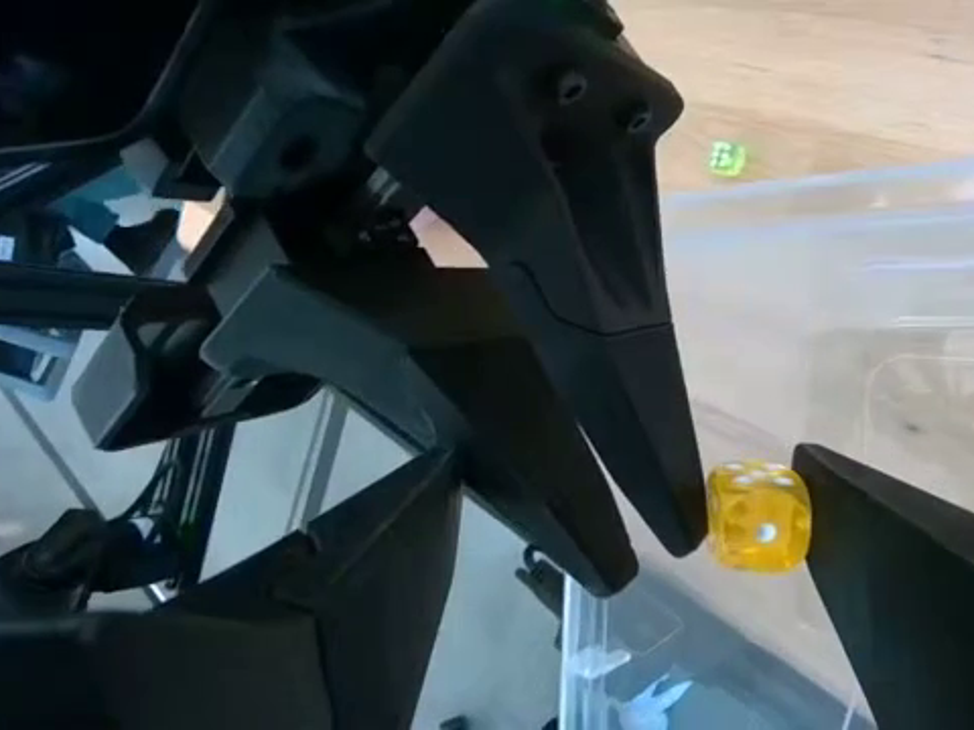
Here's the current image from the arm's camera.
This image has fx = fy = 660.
I'm aiming for the small yellow die at [757, 516]: left or right from here? Reply in plain English.
To center on the small yellow die at [757, 516], the arm must translate right.

Seen from my wrist camera, is the small yellow die at [757, 516] above or below my line, and how far? Reply in plain English.
In gripper coordinates, the vertical delta from the gripper's pointing axis to the small yellow die at [757, 516] is 0.2 centimetres down.

